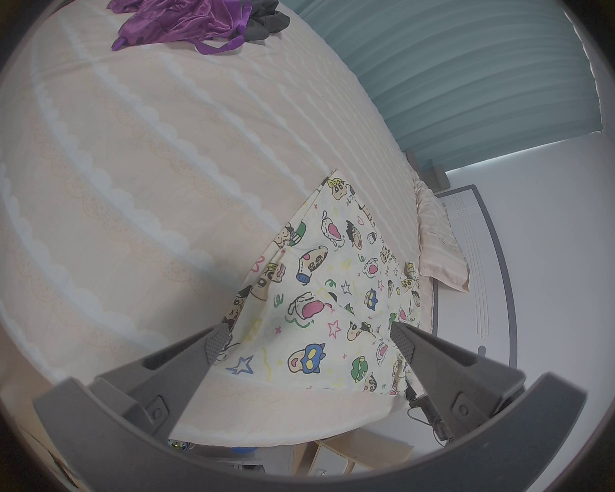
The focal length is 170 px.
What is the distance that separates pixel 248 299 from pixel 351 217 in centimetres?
23.4

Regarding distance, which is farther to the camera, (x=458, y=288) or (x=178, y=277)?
(x=458, y=288)

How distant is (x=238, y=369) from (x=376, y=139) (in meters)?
0.788

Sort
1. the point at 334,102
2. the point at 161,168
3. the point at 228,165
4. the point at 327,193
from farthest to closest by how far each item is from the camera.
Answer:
the point at 334,102, the point at 327,193, the point at 228,165, the point at 161,168

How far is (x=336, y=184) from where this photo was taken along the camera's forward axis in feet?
0.950

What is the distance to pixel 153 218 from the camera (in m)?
0.109

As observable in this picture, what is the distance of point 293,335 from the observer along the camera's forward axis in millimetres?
169

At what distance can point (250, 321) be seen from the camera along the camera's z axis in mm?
139

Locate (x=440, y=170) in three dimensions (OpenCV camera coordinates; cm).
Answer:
(124.0, -69.4, 126.7)

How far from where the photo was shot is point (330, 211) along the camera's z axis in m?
0.268

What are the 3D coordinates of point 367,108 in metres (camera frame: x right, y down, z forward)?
(0.290, -0.664, 0.669)

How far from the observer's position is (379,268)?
0.359 m

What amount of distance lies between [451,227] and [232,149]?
1.365m

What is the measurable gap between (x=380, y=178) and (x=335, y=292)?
421 millimetres

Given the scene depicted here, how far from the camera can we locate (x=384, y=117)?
1119mm

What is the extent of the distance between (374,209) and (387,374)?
0.384m

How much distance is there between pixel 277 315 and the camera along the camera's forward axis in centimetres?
16.0

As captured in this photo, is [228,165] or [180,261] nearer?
[180,261]

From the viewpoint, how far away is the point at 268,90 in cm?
22.3

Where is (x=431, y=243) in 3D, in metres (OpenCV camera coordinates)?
(0.582, -0.012, 0.703)

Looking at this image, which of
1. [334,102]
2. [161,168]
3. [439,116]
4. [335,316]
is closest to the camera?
[161,168]

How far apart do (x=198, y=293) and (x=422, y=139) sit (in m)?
1.813

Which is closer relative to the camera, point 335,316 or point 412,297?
point 335,316
